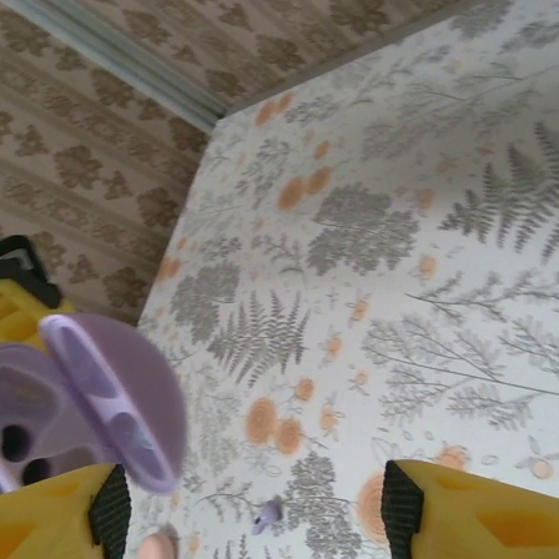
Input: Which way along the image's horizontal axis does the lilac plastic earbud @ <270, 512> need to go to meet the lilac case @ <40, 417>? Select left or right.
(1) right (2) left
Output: 2
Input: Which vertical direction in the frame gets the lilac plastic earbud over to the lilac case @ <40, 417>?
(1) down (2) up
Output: 2
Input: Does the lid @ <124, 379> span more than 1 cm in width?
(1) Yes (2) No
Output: 1
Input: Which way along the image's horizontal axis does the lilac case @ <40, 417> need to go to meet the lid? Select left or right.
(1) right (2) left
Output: 1
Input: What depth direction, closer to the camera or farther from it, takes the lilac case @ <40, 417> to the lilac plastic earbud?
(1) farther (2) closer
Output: 1
